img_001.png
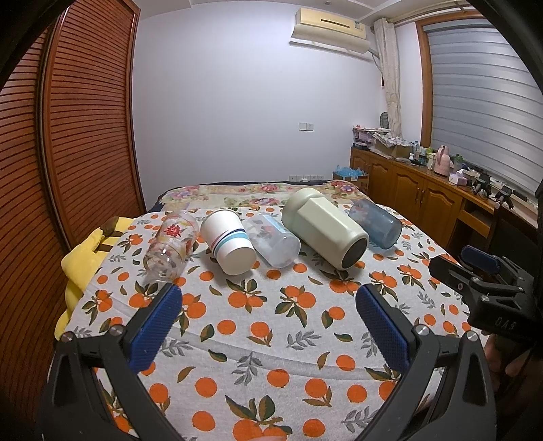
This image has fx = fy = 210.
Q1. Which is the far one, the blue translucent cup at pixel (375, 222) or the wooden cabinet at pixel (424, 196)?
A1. wooden cabinet

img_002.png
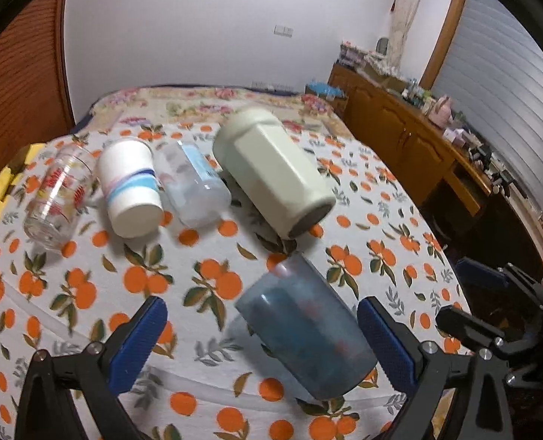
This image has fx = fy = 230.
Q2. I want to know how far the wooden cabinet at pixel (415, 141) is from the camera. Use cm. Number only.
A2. 124.1

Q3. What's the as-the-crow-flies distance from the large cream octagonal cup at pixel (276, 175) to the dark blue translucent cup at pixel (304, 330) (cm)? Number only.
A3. 13.7

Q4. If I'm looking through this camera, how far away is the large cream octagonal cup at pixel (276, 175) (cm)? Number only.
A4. 21.0

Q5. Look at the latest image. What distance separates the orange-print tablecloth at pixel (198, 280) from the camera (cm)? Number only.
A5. 19.3

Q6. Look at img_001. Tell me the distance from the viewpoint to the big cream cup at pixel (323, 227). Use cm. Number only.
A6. 29.6

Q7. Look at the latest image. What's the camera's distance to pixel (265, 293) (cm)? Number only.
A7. 13.8

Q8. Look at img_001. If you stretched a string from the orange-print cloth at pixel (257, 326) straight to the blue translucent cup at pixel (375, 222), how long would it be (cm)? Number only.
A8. 27.4

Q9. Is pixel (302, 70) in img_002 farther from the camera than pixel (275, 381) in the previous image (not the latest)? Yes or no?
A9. Yes

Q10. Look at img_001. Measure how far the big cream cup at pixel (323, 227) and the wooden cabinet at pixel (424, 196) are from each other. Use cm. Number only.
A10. 151.4

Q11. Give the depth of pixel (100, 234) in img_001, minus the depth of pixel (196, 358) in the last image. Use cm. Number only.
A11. 31.9

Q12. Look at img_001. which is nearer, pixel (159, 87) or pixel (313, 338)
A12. pixel (313, 338)

